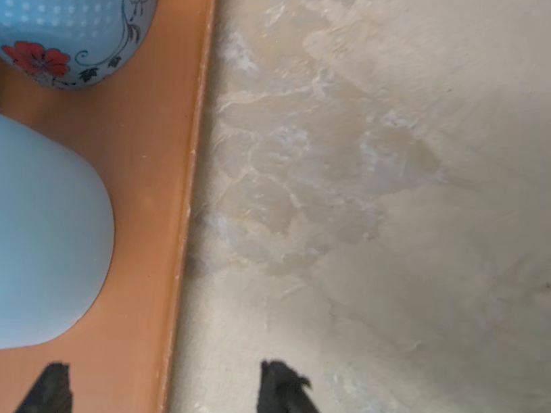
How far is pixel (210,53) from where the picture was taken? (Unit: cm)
19.8 cm
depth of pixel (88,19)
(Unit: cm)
16.3 cm
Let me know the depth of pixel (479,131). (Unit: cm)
18.4 cm
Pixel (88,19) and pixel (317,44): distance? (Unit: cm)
9.5 cm
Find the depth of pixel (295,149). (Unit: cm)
18.8 cm
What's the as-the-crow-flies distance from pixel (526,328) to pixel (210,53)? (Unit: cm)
14.5 cm
